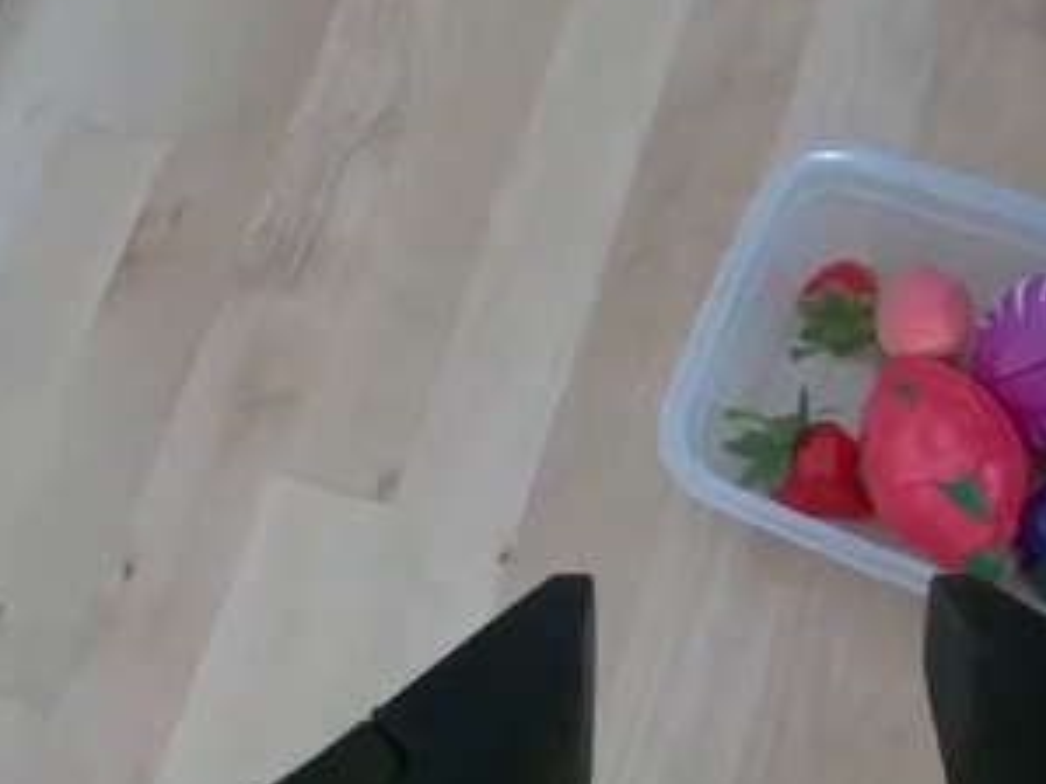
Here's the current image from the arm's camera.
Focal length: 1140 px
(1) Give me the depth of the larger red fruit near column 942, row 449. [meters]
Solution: 0.322 m, roughly.
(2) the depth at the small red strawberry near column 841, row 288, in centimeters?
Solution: About 37.8 cm from the camera.
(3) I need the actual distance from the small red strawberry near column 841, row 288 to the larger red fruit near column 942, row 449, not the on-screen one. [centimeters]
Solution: Approximately 8.0 cm.
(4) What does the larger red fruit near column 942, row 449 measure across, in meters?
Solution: 0.049 m or so.
